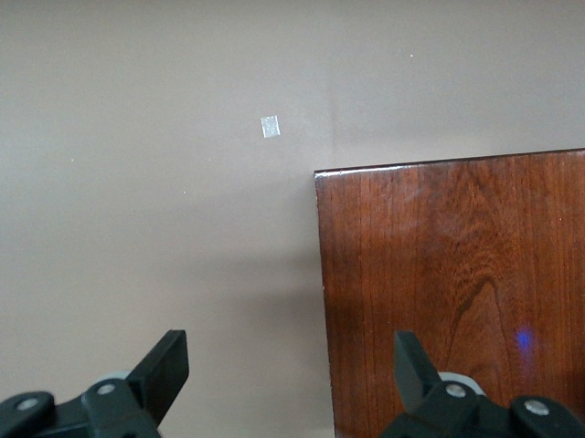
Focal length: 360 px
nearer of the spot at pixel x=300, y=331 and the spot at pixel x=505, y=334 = The spot at pixel x=505, y=334.
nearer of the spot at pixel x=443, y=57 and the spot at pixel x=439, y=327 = The spot at pixel x=439, y=327.
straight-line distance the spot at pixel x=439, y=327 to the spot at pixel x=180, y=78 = 480 mm.
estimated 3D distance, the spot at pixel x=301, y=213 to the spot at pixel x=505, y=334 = 307 mm.
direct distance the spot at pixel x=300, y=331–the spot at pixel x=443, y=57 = 465 mm.
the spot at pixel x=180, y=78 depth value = 526 mm.
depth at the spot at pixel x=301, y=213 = 544 mm.
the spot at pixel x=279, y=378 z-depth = 575 mm.
